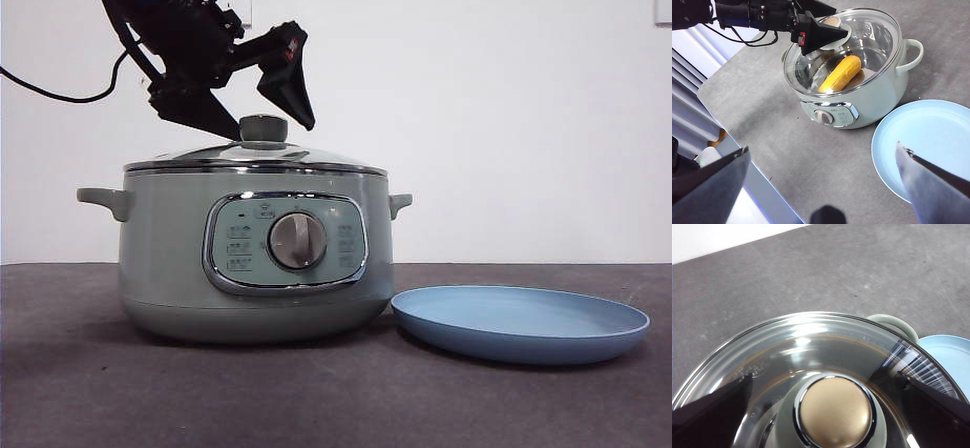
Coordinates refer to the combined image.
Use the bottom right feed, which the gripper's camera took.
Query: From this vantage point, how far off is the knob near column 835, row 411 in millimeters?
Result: 120
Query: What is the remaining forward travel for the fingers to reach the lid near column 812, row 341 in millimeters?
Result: 87
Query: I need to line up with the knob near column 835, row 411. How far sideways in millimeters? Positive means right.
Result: 6
